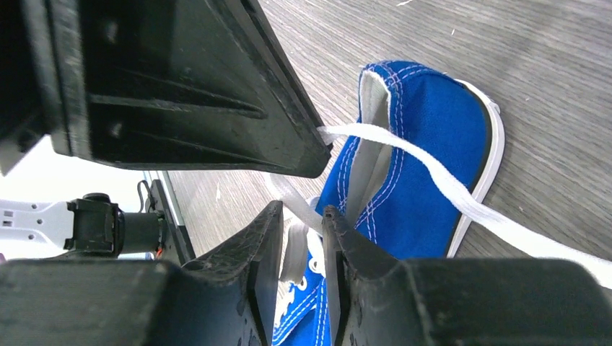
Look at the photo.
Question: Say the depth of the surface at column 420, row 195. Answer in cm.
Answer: 15.7

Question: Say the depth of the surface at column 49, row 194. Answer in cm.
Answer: 66.3

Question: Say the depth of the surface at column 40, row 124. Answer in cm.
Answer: 7.8

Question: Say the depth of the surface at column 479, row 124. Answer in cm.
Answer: 14.1

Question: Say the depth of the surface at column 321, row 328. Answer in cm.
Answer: 18.2

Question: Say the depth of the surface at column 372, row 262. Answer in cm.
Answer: 7.9

